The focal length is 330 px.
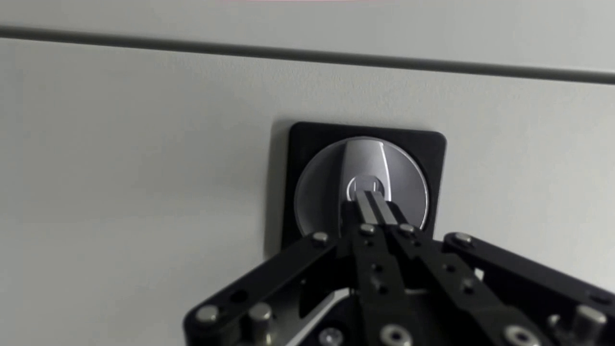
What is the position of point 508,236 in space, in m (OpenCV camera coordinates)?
(0.121, 0.038, 0.194)

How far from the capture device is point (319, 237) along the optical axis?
0.120 metres

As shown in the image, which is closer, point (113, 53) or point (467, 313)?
point (467, 313)

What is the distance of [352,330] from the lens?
7.6 cm

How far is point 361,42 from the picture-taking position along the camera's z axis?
0.183 meters

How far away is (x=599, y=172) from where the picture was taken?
190mm

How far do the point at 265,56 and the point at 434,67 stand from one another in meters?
0.096

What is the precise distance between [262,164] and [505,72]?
147mm

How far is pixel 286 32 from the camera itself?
18.3 cm

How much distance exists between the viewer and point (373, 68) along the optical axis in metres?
0.179

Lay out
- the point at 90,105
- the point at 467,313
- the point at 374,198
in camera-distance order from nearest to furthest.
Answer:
1. the point at 467,313
2. the point at 374,198
3. the point at 90,105

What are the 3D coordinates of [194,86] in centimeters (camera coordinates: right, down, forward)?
(-5.9, -4.7, 18.0)

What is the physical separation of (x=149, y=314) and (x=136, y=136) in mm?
106

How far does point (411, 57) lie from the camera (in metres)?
0.184

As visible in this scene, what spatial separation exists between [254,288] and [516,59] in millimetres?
187

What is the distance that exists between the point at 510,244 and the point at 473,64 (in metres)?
0.107

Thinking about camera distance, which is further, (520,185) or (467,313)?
(520,185)

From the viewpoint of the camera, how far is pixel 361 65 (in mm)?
187

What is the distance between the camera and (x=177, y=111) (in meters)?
0.182

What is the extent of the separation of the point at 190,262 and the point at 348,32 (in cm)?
15.9

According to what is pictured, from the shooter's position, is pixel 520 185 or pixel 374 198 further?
pixel 520 185

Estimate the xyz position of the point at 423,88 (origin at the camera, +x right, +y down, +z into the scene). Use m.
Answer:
(0.066, -0.046, 0.181)

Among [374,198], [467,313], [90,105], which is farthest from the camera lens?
[90,105]
